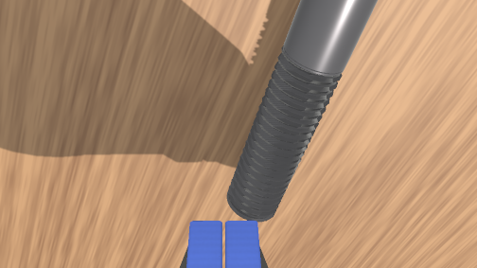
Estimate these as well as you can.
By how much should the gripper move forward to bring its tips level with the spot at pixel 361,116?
2.4 cm from the fingertips.
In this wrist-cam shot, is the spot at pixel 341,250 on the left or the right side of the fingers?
Easy: right.
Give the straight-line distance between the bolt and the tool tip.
Distance is 6.6 cm.
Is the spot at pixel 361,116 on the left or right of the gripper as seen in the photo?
Confirmed: right.
